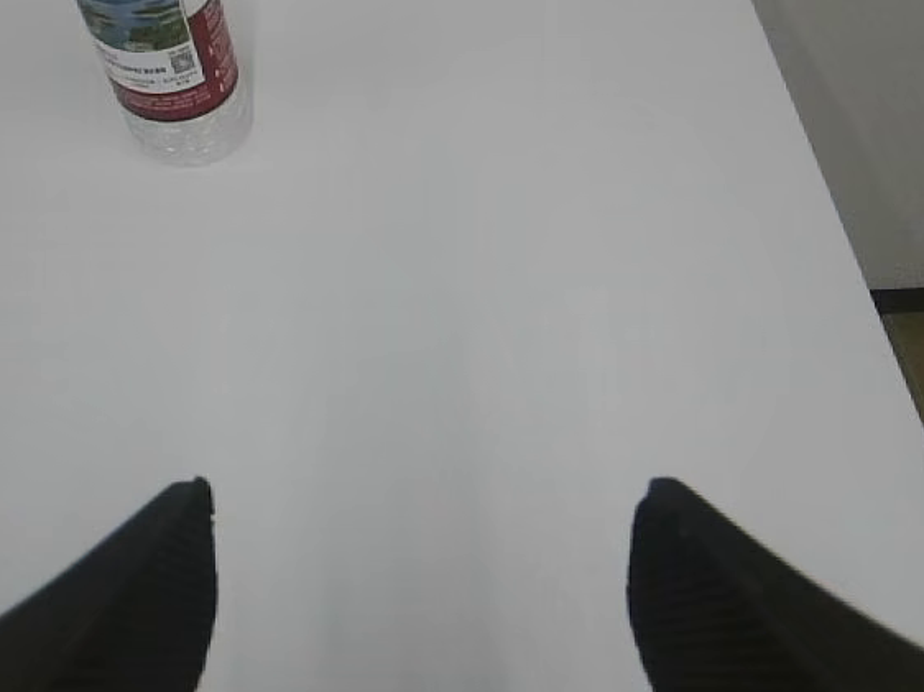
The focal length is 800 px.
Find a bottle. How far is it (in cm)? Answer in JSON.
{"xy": [160, 32], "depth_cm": 34.9}
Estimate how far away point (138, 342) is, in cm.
37.2
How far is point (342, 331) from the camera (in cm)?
37.7
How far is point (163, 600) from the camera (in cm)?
9.5
